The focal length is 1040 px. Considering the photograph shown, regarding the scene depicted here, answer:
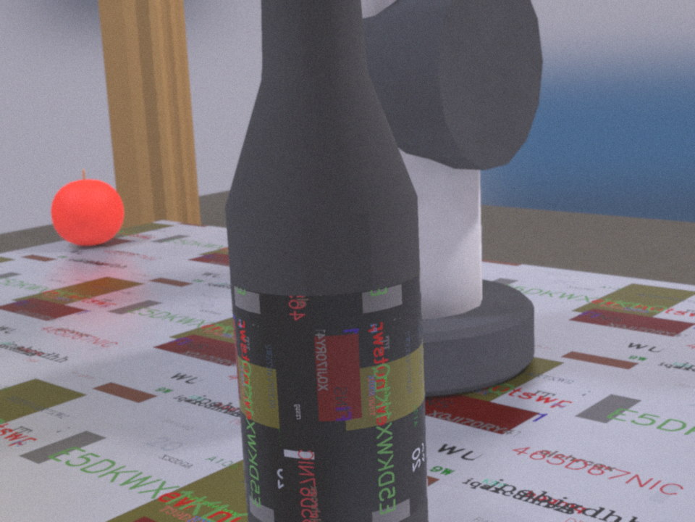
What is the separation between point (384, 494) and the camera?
1.042ft

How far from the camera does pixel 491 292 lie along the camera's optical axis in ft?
2.03

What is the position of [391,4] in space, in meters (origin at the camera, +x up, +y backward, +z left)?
(0.130, -0.528, -0.022)

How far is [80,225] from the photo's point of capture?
3.225 feet

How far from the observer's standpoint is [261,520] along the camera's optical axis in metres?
0.33

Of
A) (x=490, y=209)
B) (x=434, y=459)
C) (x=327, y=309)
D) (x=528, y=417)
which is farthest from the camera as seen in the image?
(x=490, y=209)

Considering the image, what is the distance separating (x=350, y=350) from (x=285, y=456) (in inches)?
1.55

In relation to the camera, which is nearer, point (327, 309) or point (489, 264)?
point (327, 309)

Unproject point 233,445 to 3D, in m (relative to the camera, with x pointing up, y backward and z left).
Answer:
(-0.088, -0.496, 0.054)

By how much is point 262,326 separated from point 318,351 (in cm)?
1.9

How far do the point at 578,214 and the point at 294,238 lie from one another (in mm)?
5349

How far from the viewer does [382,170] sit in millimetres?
305

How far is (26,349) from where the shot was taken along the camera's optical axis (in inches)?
26.49

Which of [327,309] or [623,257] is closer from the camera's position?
[327,309]

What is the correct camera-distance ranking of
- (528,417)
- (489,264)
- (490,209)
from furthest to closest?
(490,209) > (489,264) > (528,417)

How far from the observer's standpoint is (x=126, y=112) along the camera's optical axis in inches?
162.41

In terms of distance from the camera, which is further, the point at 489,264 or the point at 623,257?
the point at 623,257

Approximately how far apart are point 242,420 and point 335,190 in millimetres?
84

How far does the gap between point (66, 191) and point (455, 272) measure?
0.54 metres

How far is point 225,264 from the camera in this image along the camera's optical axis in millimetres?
900

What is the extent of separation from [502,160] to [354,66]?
266mm

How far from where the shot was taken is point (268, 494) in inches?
12.68

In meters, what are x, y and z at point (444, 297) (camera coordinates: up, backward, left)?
(-0.020, -0.568, -0.053)
